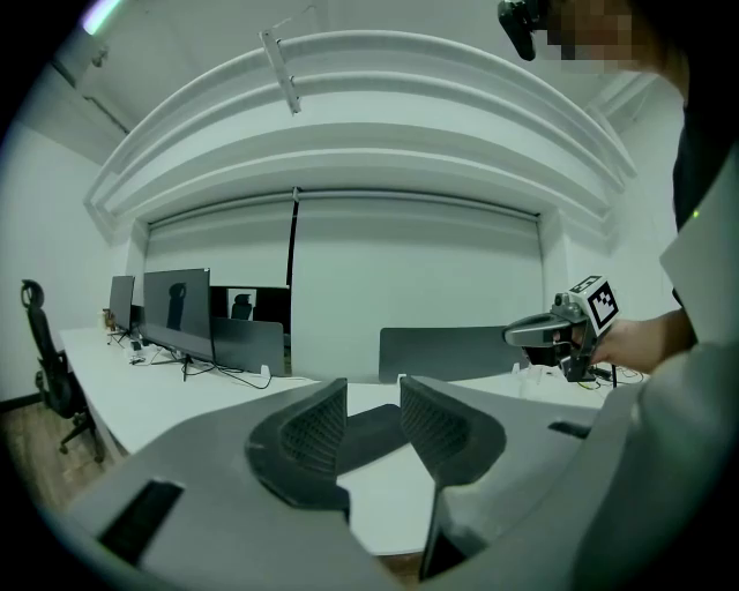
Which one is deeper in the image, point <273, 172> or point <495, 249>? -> Point <495, 249>
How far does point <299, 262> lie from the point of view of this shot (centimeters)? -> Around 98.0 centimeters
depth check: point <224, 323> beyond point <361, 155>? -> No
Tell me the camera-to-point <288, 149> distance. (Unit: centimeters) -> Around 80.6 centimeters
